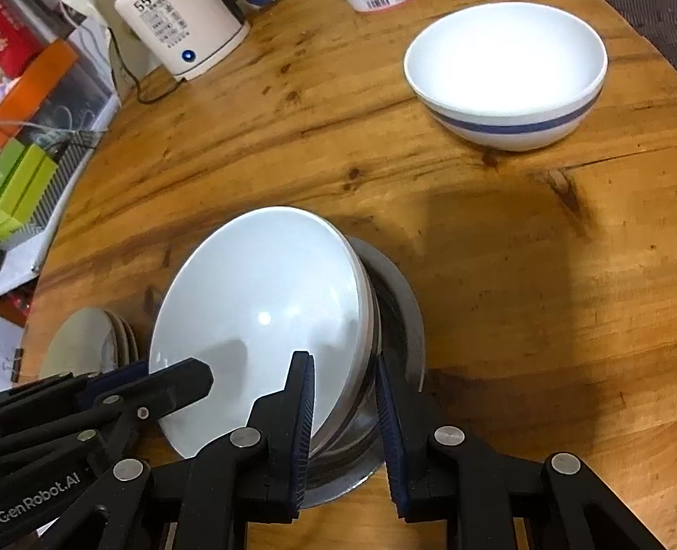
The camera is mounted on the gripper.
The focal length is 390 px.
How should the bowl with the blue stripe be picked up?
Grip it gently but firmly by the rim and keep it level, as it may be breakable.
Quick one: depth of the spot at (632, 162)?
Seen from the camera, the spot at (632, 162) lies at a depth of 6.5 inches.
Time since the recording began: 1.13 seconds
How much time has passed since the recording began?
1.13 seconds have passed since the recording began.
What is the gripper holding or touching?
The rim of a tilted white bowl
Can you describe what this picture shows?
Black robot grippers are at a tilted white bowl resting in a metal dish on a wooden table, with another white bowl and some clutter nearby.
